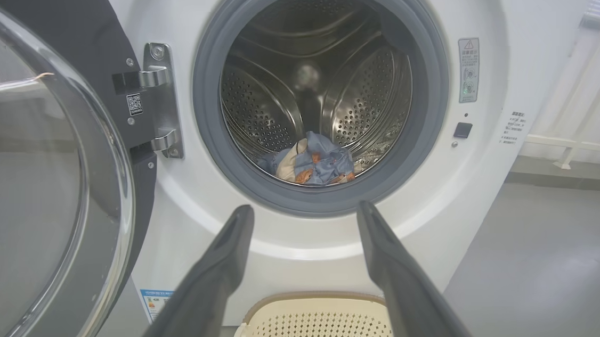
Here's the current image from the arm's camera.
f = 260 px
The distance from the camera to the QR sticker at 134,105 comes out to 25.1cm.
Judging by eye, the surface at 460,144 is 35.3cm from the camera.
Between the surface at 569,188 and the surface at 429,244, the one that comes first in depth is the surface at 429,244.
In camera coordinates, the surface at 552,167 has a depth of 119.2cm.
The camera's distance to the surface at 583,325 is greater than its distance to the surface at 98,80 by 35.4cm.
The photo places the surface at 439,157 at a depth of 36.4cm.
